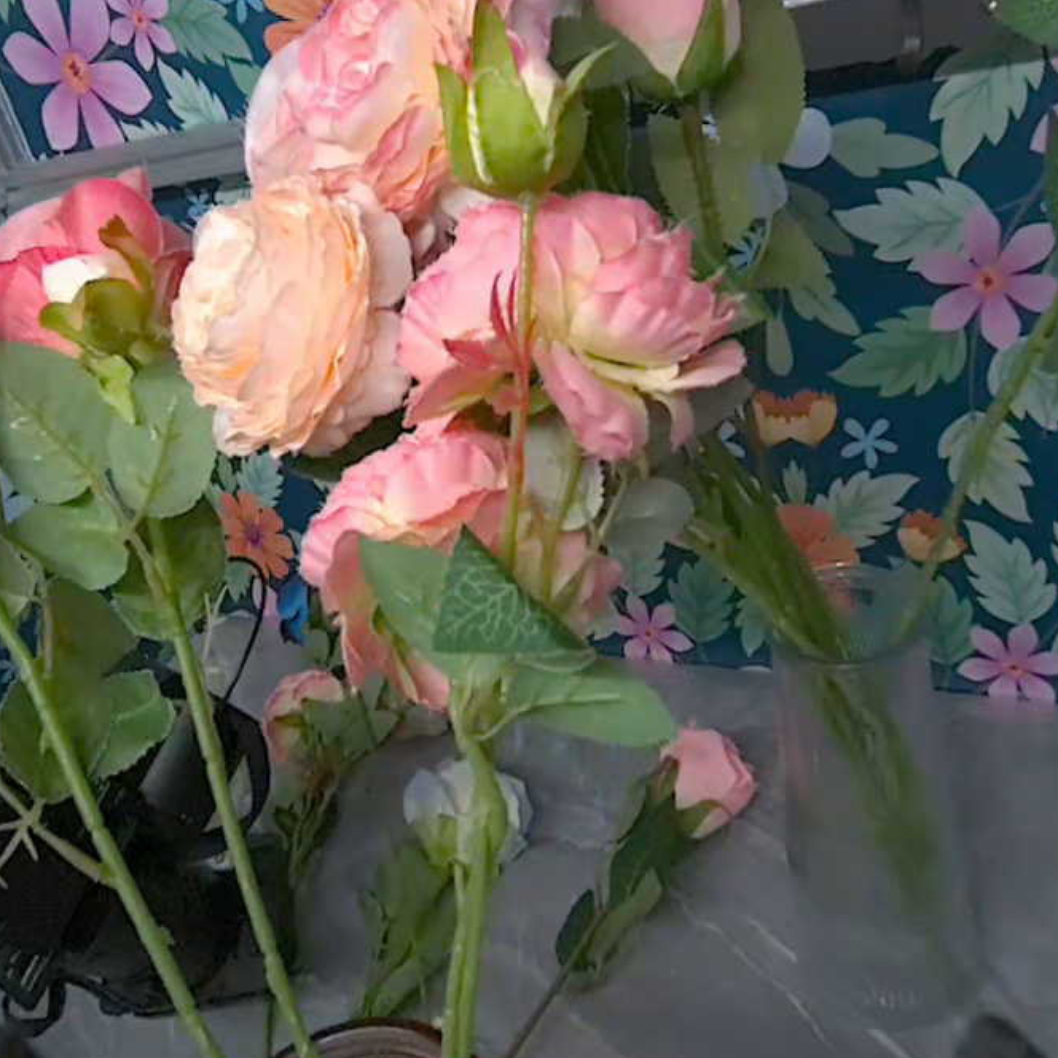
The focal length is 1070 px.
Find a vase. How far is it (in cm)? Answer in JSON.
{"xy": [878, 848], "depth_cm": 47.6}
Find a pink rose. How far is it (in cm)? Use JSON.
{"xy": [293, 284], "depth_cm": 26.5}
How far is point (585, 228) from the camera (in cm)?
22.2
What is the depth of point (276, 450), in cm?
28.2
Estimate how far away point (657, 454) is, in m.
0.23
